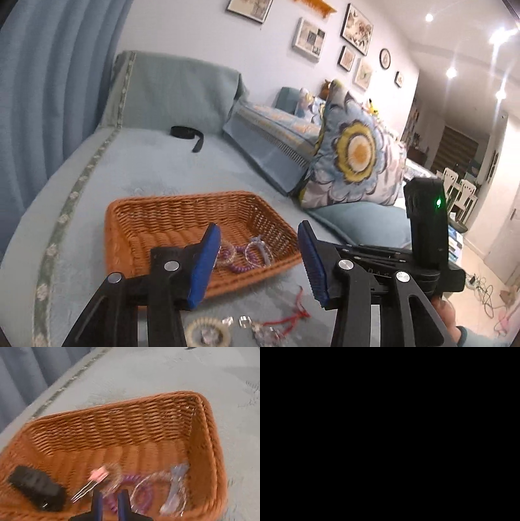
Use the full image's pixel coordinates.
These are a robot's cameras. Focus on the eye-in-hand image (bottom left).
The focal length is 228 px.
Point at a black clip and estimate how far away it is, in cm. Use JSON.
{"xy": [37, 486], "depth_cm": 23.5}
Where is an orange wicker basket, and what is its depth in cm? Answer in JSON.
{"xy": [148, 425], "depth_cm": 31.0}
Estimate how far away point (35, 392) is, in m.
0.821
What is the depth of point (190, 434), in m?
0.285
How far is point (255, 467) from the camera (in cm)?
24.0
